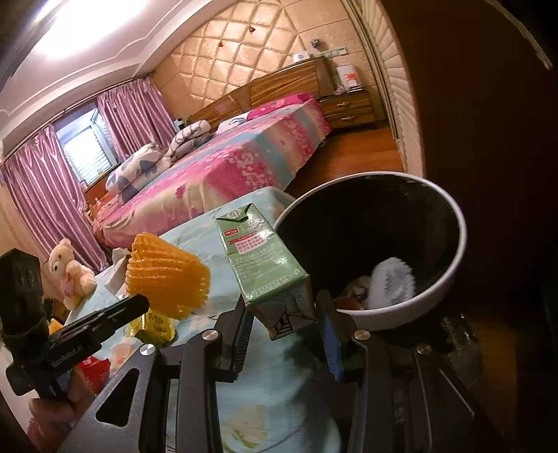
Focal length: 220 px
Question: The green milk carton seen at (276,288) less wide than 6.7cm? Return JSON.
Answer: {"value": true}

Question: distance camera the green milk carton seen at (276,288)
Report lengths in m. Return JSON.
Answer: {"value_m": 0.091}

